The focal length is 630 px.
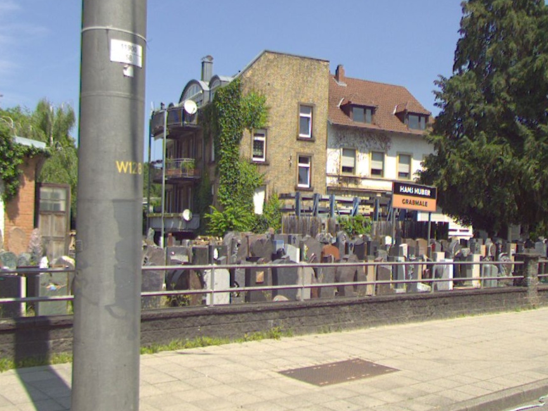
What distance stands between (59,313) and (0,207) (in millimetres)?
10416

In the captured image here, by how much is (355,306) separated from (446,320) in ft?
6.31

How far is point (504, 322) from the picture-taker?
10093 mm

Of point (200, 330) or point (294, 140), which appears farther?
point (294, 140)

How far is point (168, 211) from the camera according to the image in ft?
159

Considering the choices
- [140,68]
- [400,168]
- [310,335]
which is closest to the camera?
[140,68]

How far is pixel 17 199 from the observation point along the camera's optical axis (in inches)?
684

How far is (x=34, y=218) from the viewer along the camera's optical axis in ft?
65.8

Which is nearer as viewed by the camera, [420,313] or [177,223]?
[420,313]

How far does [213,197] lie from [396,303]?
101ft

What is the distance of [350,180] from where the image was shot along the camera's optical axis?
136 ft

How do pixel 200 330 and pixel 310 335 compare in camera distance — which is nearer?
pixel 200 330

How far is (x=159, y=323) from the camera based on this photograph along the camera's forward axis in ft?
22.5

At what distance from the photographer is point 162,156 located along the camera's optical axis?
41.0 m

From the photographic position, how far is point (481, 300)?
11.1m

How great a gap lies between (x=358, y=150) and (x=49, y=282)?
3525cm

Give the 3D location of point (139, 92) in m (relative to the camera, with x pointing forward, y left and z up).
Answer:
(3.61, 0.77, 0.62)

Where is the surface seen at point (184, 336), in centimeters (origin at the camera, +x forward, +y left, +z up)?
(705, 102, -143)

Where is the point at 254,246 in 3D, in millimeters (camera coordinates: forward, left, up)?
(15397, 483, -969)

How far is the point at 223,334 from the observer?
743 centimetres

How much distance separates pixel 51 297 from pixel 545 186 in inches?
897

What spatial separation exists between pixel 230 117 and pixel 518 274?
27.2 m

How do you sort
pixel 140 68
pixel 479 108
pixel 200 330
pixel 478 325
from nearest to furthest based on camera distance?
pixel 140 68 → pixel 200 330 → pixel 478 325 → pixel 479 108
